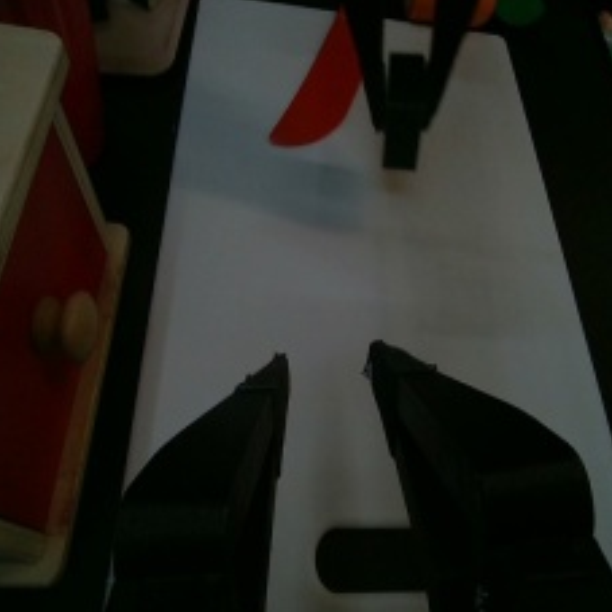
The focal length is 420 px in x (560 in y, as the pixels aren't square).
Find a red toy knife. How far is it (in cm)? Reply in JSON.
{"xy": [314, 93], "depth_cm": 32.0}
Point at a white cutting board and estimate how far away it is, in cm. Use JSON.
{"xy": [327, 262], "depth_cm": 26.8}
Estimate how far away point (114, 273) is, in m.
0.239
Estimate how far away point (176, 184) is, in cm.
27.6
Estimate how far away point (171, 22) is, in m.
0.332
